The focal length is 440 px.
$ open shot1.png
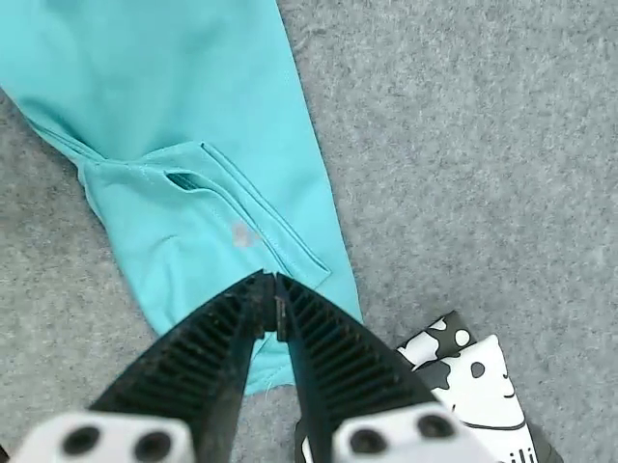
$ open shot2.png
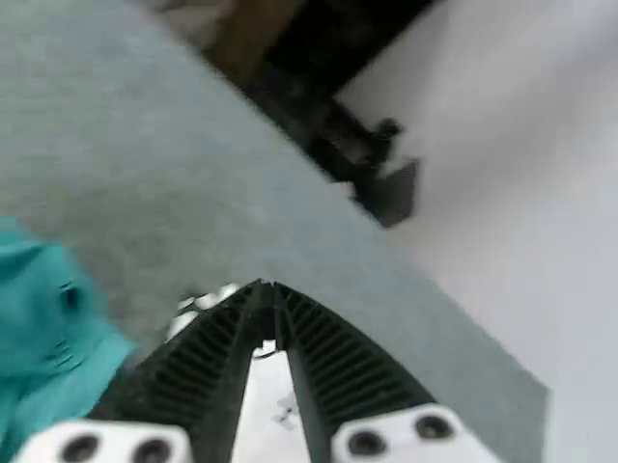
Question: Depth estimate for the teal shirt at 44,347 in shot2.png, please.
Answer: 10.2 in

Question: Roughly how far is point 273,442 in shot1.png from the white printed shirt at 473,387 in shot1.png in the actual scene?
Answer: 5.2 in

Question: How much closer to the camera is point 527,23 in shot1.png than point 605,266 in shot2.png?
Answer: 13.9 in

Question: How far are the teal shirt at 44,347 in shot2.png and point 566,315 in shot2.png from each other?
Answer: 24.5 in

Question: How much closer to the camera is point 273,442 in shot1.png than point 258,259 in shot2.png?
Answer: 4.0 in

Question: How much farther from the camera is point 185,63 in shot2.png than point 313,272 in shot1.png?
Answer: 6.8 in

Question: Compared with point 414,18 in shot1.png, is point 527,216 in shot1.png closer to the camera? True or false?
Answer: False

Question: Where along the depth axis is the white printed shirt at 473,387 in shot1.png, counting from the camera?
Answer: 10.7 in

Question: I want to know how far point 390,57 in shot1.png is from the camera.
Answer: 9.4 in

